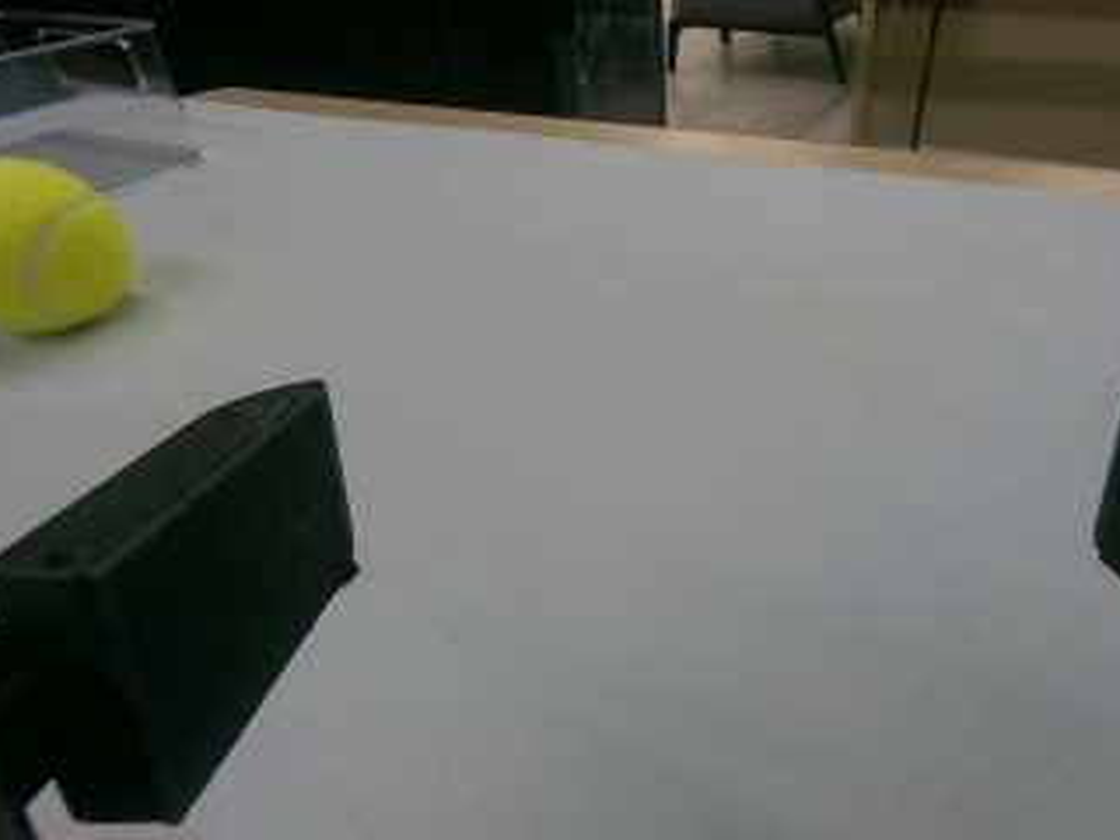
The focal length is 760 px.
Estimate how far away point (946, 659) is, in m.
0.17
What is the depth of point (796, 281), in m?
0.31
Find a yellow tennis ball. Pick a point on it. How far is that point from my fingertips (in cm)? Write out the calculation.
Where the fingertips would meet: pixel (727, 463), depth ~ 11.2 cm
Yellow tennis ball: pixel (26, 236), depth ~ 27.5 cm
Ahead = object depth - fingertip depth = 27.5 - 11.2 = 16.3 cm
Right of the fingertips ~ -24.2 cm
Down from the fingertips ~ -7.3 cm
Distance = sqrt(ahead**2 + right**2 + down**2) = sqrt(16.3**2 + (-24.2)**2 + (-7.3)**2) = 30.1 cm
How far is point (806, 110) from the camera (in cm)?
279.7
